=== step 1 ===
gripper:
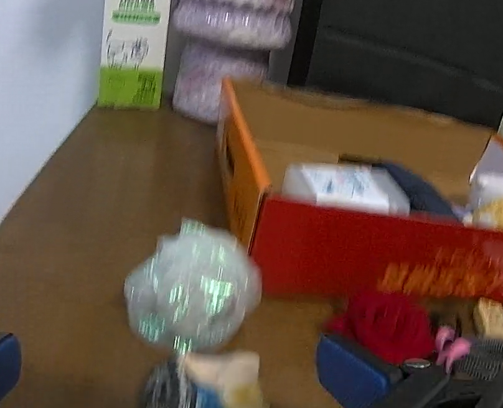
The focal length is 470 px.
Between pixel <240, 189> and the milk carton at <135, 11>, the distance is 0.283 meters.
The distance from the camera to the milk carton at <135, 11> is 0.464 meters.
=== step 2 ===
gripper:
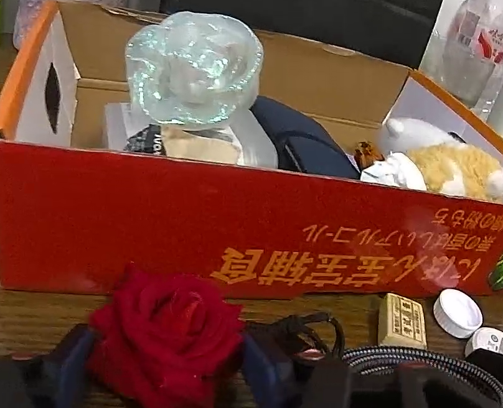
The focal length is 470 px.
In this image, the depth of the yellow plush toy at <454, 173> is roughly 0.264 meters.
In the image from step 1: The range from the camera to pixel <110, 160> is 0.400 meters.
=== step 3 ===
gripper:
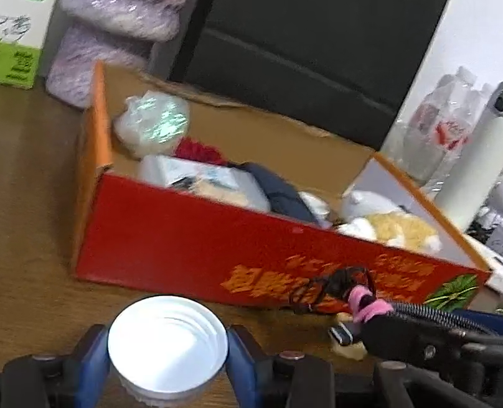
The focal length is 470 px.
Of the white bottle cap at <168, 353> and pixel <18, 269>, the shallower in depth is the white bottle cap at <168, 353>.
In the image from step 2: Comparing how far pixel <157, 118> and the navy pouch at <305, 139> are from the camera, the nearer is pixel <157, 118>.
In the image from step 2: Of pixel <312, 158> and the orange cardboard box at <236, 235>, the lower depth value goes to the orange cardboard box at <236, 235>.
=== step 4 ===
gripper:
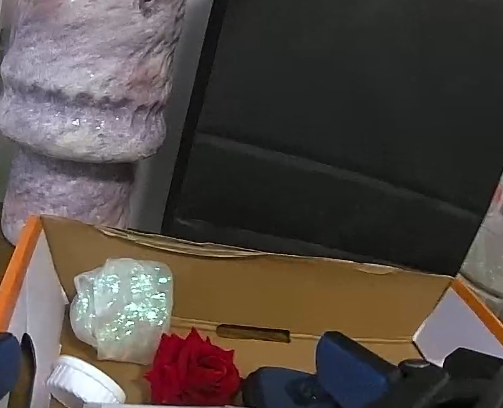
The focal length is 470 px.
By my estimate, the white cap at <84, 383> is 0.198 meters from the camera.
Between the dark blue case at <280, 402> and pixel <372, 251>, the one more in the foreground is the dark blue case at <280, 402>.
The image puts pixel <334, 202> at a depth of 0.352 meters.
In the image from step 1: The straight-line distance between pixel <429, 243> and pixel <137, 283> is 0.175 meters.
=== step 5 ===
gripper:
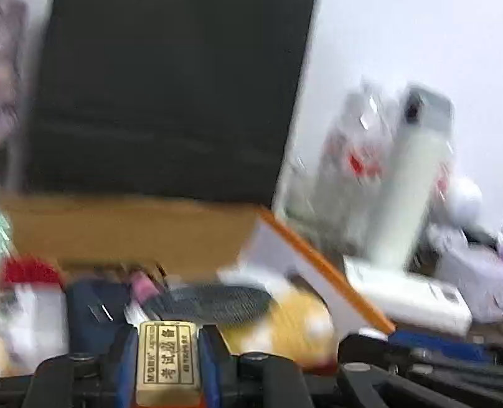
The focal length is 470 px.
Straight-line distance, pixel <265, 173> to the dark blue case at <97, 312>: 0.245 meters.
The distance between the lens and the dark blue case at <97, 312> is 0.276 meters.
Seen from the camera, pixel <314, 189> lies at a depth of 0.537 meters.
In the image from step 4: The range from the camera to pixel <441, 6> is 0.311 meters.
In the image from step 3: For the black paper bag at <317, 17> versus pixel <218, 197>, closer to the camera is pixel <218, 197>.
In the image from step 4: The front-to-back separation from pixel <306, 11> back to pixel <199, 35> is 0.084 meters.
